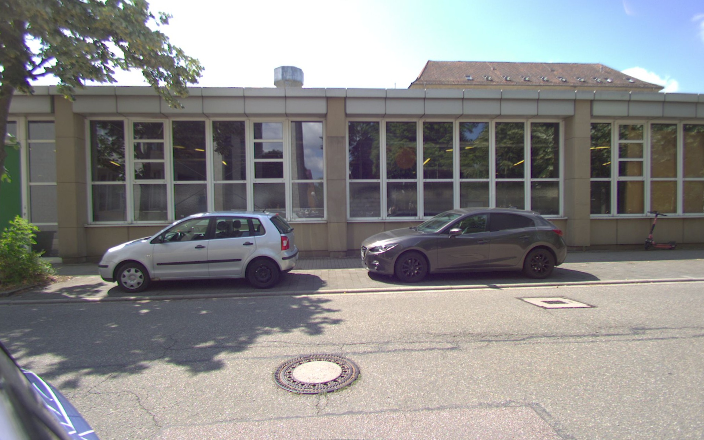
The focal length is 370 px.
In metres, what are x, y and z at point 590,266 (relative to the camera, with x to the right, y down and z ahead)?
(5.57, 1.05, 8.35)

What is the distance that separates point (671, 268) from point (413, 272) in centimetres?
570

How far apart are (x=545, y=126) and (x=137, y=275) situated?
13434 mm

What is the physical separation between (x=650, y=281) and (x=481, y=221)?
3.21 m

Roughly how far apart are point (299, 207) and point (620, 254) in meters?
9.01

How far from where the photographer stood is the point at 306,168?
80.0 feet

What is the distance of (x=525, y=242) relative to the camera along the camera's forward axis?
24.4 feet

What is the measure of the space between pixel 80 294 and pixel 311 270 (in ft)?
14.5

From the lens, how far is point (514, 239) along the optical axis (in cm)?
745

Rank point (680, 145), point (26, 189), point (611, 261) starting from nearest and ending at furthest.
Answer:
point (611, 261) < point (26, 189) < point (680, 145)

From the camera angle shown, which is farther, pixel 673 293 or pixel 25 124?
pixel 25 124

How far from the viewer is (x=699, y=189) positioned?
1224cm

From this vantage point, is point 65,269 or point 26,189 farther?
point 26,189

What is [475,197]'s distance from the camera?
12794 mm

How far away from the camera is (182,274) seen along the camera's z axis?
22.5ft

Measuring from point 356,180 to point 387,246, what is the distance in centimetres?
438

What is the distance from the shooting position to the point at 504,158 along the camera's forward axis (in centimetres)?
3100

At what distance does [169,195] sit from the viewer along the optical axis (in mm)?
10885

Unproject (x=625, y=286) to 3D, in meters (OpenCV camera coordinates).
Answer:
(4.95, 1.16, 6.49)

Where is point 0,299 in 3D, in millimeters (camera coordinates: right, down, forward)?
(-6033, 1373, 6370)

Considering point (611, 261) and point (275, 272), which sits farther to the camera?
point (611, 261)

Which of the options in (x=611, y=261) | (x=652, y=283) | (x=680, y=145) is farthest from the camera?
(x=680, y=145)

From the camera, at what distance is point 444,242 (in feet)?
24.1
